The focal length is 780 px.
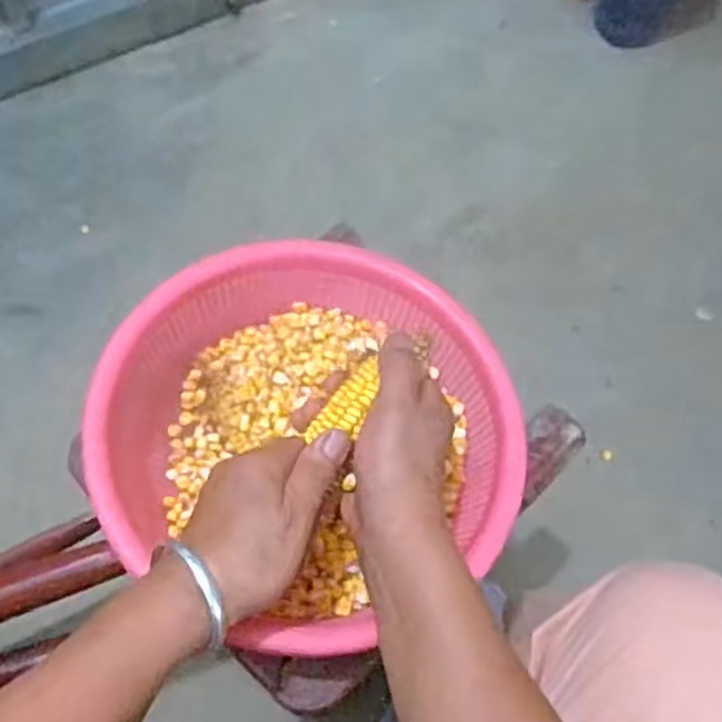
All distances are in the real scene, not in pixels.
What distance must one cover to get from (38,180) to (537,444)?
2.741 feet

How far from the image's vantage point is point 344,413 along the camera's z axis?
1.467 ft

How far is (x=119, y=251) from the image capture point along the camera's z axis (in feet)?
3.48

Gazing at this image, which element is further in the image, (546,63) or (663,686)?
(546,63)

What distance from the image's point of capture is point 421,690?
0.37 metres

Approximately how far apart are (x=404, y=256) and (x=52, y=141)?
0.54 meters

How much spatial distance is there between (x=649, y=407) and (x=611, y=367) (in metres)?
0.07

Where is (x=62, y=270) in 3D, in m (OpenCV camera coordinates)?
(-0.403, -0.120, 1.040)

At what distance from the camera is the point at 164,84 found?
1176mm

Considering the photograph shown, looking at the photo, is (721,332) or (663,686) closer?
(663,686)

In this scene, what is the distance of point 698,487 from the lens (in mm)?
991

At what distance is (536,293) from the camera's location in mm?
1096

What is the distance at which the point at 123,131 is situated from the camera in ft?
3.75

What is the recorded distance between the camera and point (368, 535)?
0.41m

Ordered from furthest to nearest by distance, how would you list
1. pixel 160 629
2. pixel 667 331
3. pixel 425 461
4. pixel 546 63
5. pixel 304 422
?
pixel 546 63 > pixel 667 331 > pixel 304 422 > pixel 425 461 > pixel 160 629

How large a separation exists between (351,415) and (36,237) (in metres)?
0.78

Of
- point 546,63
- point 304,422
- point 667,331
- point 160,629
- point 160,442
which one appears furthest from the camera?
point 546,63

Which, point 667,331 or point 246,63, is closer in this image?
point 667,331

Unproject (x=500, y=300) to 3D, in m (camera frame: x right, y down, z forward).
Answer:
(0.192, -0.082, 1.091)

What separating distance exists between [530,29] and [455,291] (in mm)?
454

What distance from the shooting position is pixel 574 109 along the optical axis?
3.856ft

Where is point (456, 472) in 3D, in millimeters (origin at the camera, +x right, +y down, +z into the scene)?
(67, 79, 546)

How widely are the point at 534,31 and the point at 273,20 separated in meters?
0.41
